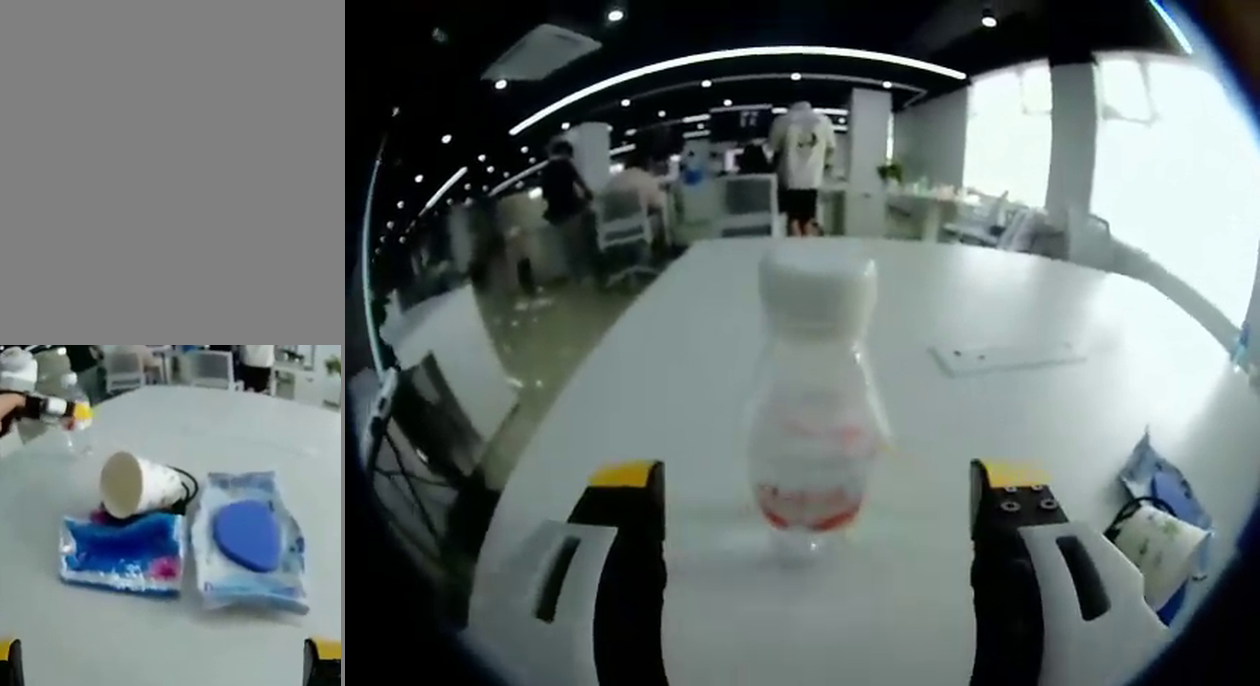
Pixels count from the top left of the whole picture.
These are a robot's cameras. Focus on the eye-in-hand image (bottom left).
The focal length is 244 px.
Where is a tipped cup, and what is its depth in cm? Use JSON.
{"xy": [136, 481], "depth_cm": 24.1}
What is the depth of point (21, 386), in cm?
26.3
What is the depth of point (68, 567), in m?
0.247
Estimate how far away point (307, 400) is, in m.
2.181
